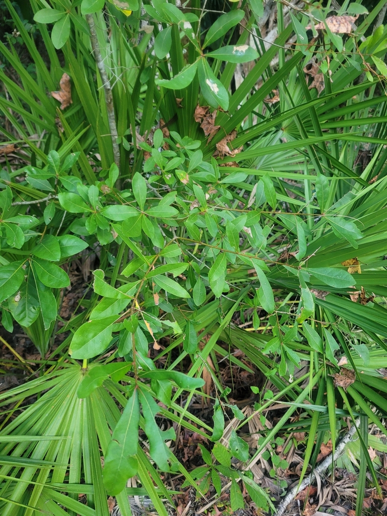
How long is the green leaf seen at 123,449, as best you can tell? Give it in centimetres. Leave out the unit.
10.5
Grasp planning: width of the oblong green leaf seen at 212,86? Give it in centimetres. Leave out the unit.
2.9
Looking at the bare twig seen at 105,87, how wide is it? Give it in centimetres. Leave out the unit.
1.3
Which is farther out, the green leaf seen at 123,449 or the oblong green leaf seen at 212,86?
oblong green leaf
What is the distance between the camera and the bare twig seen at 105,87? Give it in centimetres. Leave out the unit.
68.7
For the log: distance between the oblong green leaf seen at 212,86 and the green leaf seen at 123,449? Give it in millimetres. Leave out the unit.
448
